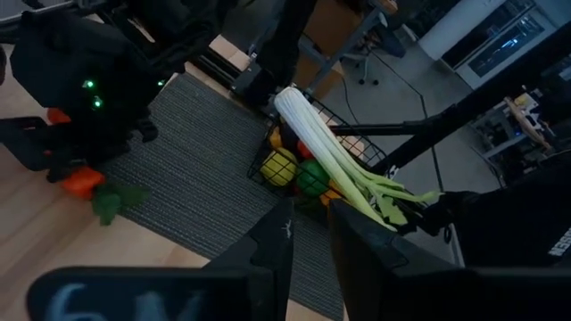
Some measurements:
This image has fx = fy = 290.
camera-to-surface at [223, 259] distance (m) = 0.062
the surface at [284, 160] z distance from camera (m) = 0.559
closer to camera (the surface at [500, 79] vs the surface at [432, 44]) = surface at [500, 79]
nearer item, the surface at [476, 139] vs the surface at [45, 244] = surface at [45, 244]
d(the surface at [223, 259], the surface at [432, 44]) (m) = 6.081
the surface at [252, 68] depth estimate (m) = 0.734
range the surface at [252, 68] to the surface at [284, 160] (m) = 0.307
